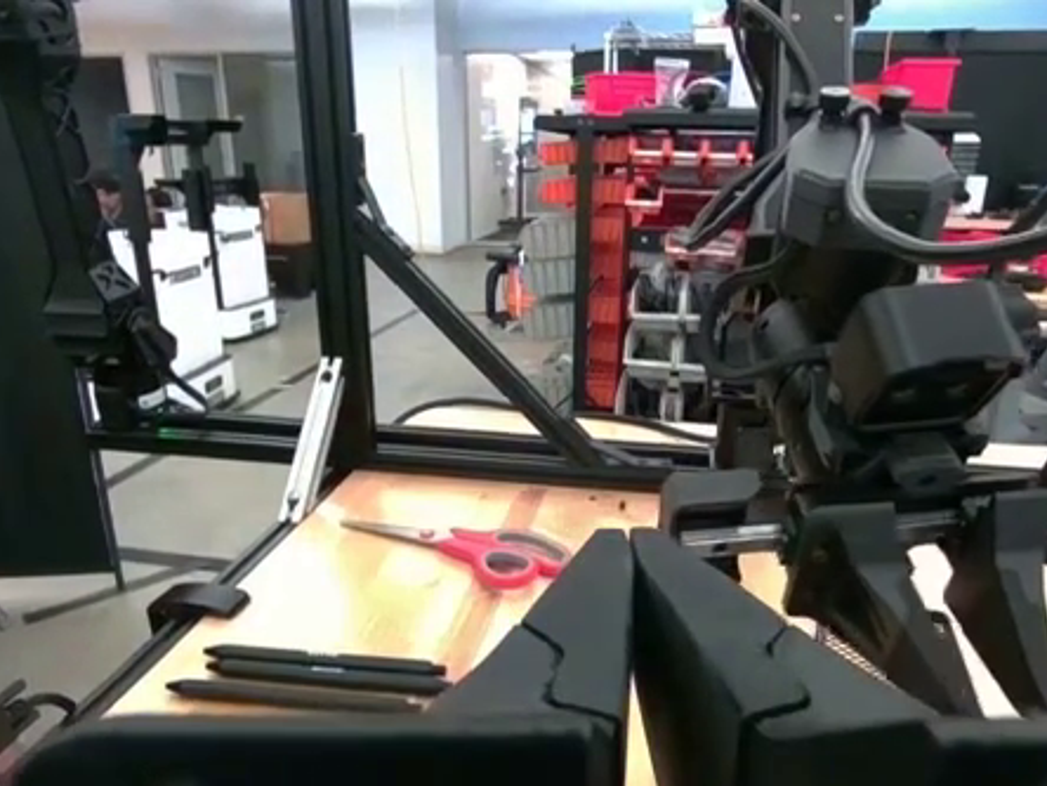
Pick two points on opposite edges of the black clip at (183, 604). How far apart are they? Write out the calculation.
Real size ≈ 6.2 cm
Edge pixels: (147, 611), (246, 593)
Size in pixels = sqrt((246 - 147)^2 + (611 - 593)^2) = 101 px
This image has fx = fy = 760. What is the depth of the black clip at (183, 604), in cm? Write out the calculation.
Distance from the camera = focal length * real size / size in pixels = 760 * 6.2 / 101 = 46.7 cm
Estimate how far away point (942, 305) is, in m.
0.248
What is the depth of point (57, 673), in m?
1.618
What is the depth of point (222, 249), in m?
3.524
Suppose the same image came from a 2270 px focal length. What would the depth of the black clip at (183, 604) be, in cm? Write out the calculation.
Distance from the camera = focal length * real size / size in pixels = 2270 * 6.2 / 101 = 139.3 cm
